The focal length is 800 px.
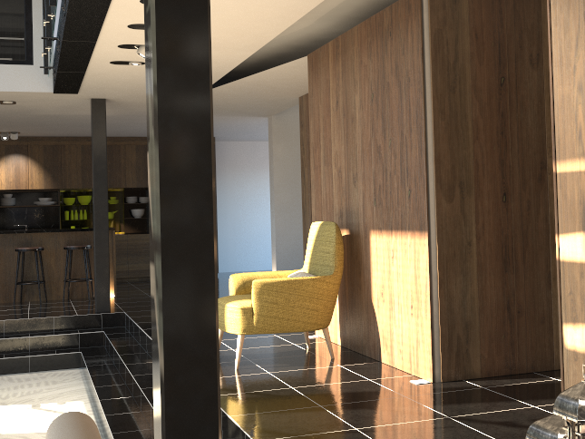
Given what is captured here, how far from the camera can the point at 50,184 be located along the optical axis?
48.1 feet

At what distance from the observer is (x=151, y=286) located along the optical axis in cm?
252

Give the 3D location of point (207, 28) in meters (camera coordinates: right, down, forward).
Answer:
(-0.26, -0.58, 2.44)

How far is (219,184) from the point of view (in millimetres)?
16525

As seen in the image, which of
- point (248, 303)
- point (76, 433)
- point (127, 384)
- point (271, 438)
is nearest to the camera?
point (76, 433)

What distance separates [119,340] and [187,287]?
6.87 m

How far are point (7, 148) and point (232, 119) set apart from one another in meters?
4.48

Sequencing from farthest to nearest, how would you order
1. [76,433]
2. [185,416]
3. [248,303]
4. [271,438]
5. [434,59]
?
[248,303] > [434,59] > [271,438] > [76,433] > [185,416]

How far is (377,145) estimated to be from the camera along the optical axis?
6181 mm

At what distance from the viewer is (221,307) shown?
638 centimetres

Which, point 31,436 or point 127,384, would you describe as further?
point 127,384

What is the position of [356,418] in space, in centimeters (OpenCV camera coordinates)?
(37, 113, 460)

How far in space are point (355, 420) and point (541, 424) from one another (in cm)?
176

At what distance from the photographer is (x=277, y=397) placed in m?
5.18

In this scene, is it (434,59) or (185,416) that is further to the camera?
(434,59)

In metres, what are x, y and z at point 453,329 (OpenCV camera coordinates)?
(1.10, 0.75, 5.49)

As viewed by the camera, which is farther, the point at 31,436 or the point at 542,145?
the point at 31,436

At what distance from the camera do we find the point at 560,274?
3.23 meters

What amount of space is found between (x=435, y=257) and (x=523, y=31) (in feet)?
5.74

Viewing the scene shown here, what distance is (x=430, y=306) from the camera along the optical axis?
5.45 m

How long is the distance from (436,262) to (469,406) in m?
1.07

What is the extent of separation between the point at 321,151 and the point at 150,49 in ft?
16.4

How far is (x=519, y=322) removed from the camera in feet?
18.5
